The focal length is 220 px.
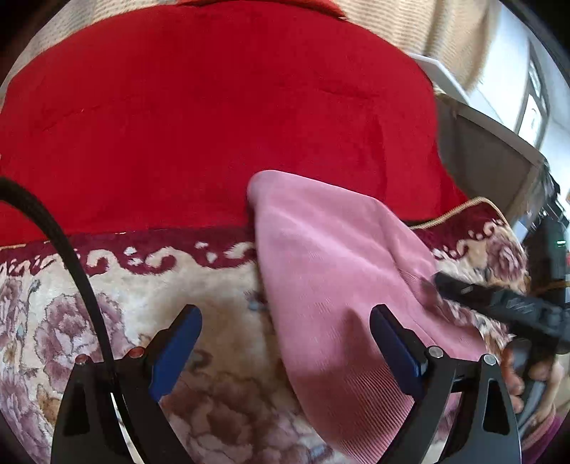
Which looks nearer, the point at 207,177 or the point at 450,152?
the point at 207,177

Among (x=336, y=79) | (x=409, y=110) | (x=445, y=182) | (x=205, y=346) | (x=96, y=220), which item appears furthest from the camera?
(x=445, y=182)

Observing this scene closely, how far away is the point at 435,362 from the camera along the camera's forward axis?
61mm

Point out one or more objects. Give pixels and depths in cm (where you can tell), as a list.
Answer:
- pink corduroy garment [331,282]
- floral blanket [118,314]: 18.8 cm
- red cover [214,118]: 33.0 cm

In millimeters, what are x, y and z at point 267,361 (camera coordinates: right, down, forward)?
(-16, 109, 187)

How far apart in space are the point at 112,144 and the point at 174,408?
41.9cm

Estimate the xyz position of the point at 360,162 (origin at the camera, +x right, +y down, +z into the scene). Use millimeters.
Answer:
(159, -174, 413)

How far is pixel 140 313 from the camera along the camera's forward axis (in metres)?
0.199

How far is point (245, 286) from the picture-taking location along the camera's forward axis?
0.246 m

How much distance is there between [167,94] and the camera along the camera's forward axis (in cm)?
29.4

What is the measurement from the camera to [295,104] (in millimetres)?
362

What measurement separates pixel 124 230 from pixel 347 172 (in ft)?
1.377

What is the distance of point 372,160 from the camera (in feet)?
1.382

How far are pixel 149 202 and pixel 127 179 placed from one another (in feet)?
0.213

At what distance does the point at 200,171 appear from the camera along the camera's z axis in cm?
33.8

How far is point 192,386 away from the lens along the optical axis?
15.6 cm

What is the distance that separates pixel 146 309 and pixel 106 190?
0.803 feet

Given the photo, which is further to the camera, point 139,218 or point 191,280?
point 139,218
